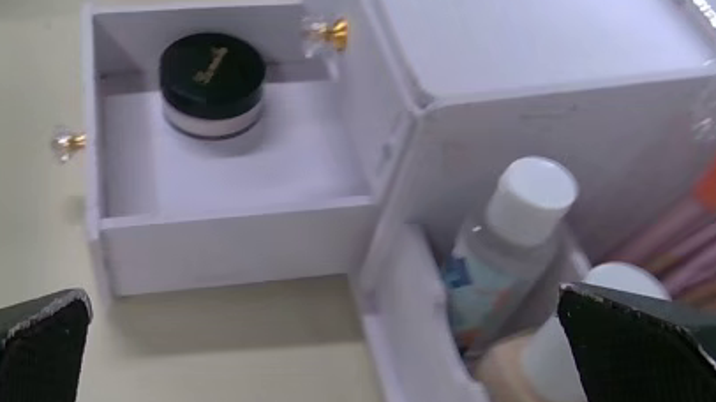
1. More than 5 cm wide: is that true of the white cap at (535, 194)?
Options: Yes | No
No
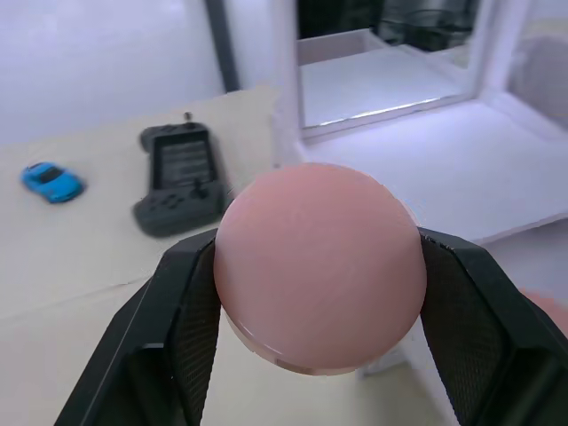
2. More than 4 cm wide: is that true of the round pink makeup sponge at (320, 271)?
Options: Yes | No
Yes
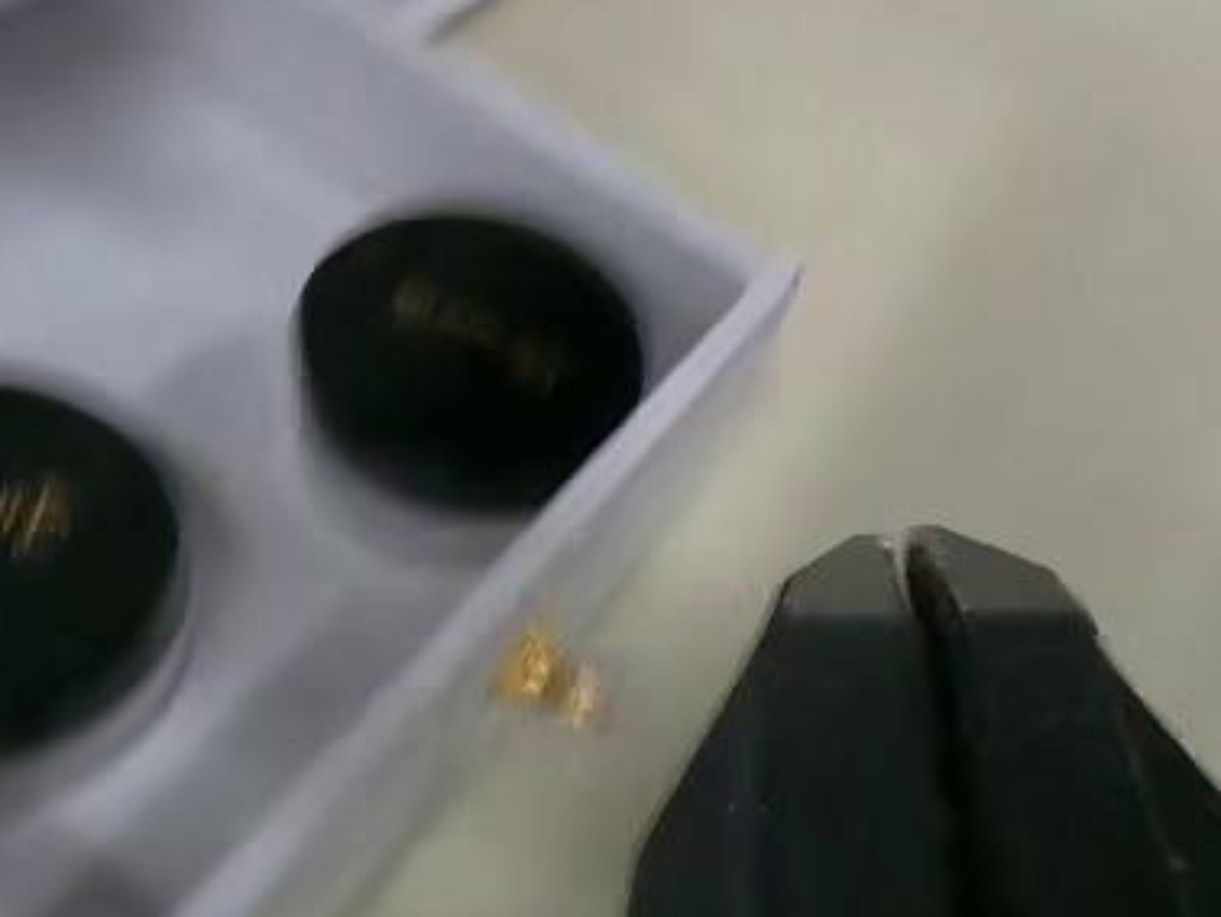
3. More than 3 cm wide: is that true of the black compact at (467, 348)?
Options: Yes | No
Yes
